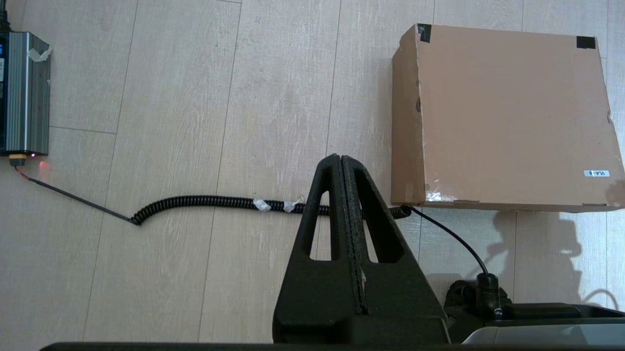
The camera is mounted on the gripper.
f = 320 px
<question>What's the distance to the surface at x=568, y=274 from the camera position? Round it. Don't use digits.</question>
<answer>Sixty-five centimetres</answer>
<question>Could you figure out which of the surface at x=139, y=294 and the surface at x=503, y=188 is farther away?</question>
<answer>The surface at x=139, y=294</answer>
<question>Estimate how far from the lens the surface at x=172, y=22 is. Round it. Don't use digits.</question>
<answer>Sixty-five centimetres</answer>
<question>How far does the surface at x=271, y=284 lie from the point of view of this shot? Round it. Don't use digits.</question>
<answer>Sixty-three centimetres</answer>
